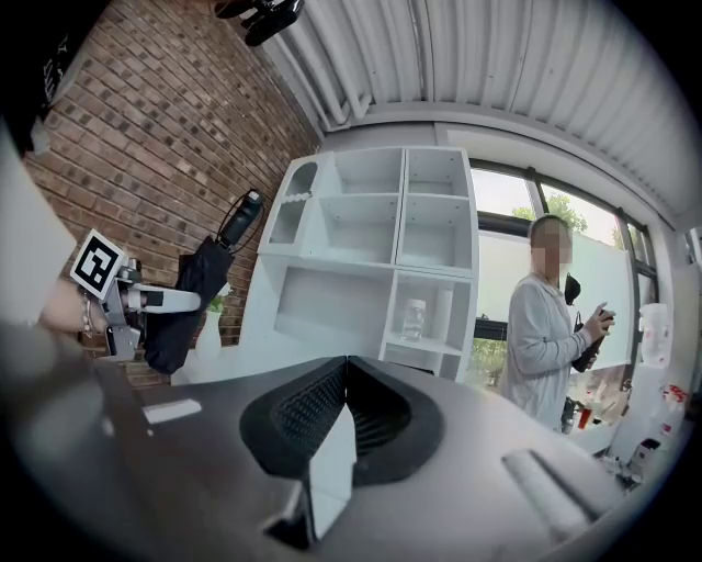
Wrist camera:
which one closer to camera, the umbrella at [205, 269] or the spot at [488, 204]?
the umbrella at [205, 269]
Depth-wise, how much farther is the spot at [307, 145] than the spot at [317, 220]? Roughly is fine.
37 cm
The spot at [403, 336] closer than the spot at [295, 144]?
yes
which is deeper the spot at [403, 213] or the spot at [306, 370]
the spot at [403, 213]
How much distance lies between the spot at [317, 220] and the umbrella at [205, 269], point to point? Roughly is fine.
65 cm
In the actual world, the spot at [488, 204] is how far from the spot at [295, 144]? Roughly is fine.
165 cm
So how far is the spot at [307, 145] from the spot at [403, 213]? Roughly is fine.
116 cm
